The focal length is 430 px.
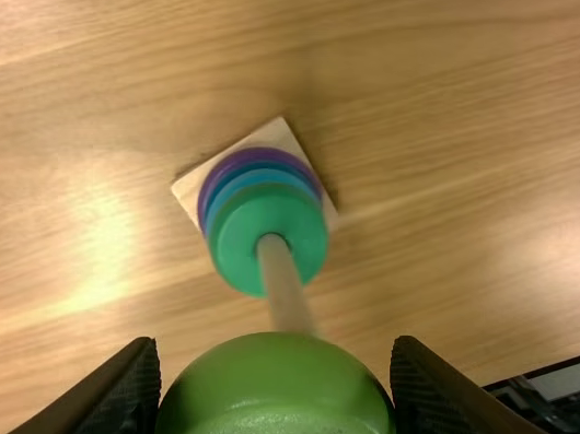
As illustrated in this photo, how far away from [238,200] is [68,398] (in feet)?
0.480

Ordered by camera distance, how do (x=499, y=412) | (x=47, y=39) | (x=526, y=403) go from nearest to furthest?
(x=499, y=412) → (x=47, y=39) → (x=526, y=403)

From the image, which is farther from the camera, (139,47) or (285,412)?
(139,47)

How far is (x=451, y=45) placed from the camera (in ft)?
0.950

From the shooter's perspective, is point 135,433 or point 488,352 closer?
point 135,433

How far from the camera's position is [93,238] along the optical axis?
286mm

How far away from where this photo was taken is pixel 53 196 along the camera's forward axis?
274 millimetres

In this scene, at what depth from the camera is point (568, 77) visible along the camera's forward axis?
0.310 m

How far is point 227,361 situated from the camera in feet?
0.279

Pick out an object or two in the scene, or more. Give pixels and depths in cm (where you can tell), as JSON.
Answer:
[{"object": "dark green ring", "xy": [240, 246]}, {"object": "peg", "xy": [285, 281], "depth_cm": 16.3}, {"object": "purple ring", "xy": [229, 163]}, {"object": "light green ring", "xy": [274, 403]}]

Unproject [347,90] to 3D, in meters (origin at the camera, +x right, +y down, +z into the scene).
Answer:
(0.038, -0.084, 0.287)

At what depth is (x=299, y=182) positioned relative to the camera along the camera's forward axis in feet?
0.755

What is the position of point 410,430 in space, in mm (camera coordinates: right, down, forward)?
(24, 42, 85)

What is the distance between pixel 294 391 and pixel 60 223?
25.5 cm

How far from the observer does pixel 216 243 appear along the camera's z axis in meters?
0.206

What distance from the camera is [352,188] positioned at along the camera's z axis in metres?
0.307

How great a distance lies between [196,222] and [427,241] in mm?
173

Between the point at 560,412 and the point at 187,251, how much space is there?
358mm
